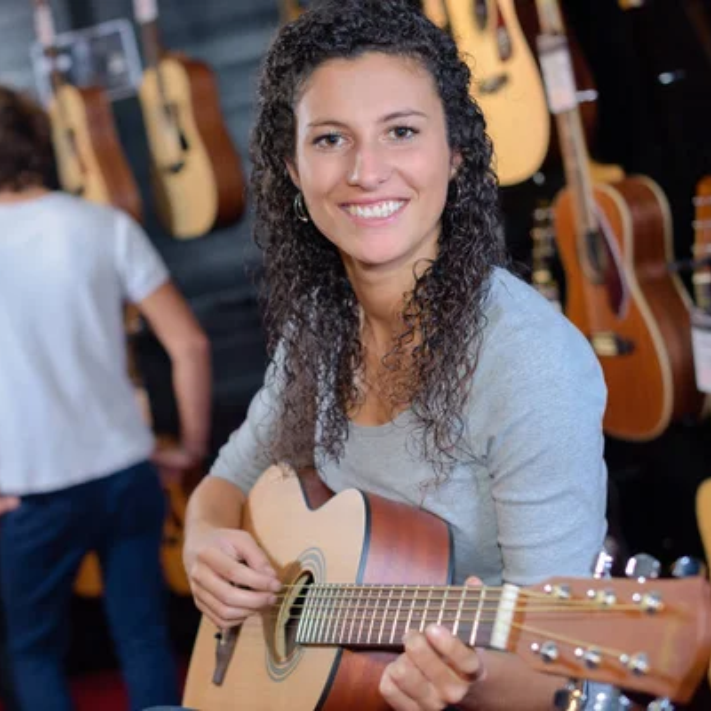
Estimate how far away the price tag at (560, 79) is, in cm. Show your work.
Edge pixels: (550, 34), (565, 111)
Actual span ≈ 17.1 cm
Span in pixels = √((565 − 550)² + (111 − 34)²) = 78 px
Focal length ≈ 1220 px
Depth = focal length × actual span / span in pixels = 1220 × 17.1 / 78 = 267.5 cm
